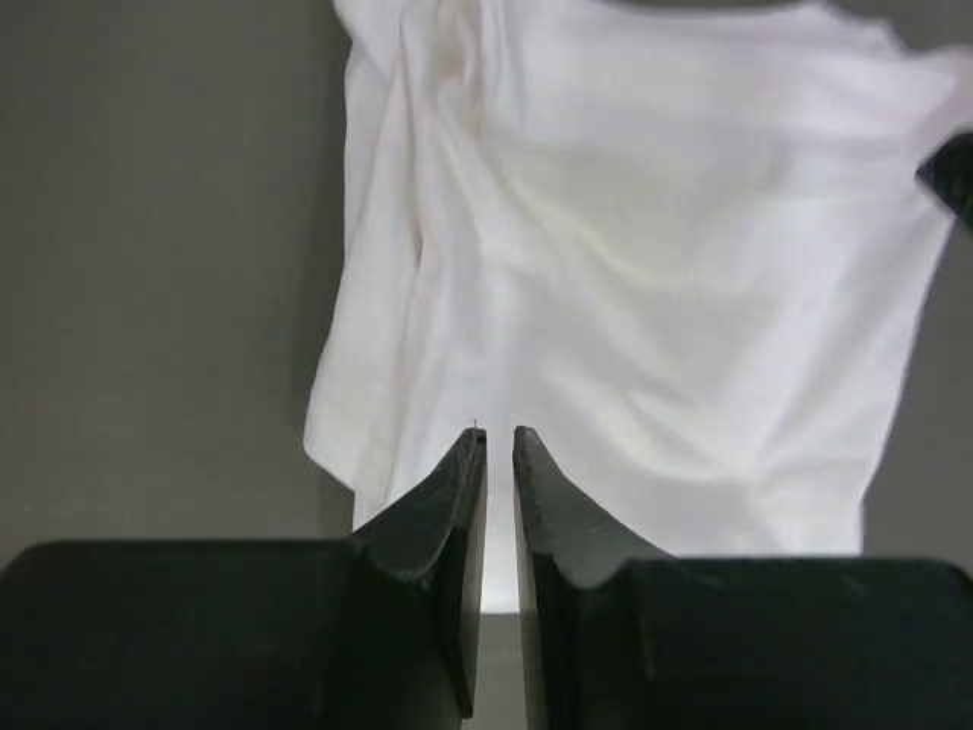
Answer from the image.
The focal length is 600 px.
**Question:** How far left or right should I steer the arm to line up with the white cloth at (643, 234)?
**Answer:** Estimate: 2.0 in right.

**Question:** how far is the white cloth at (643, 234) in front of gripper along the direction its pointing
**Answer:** Something like 3.5 in.

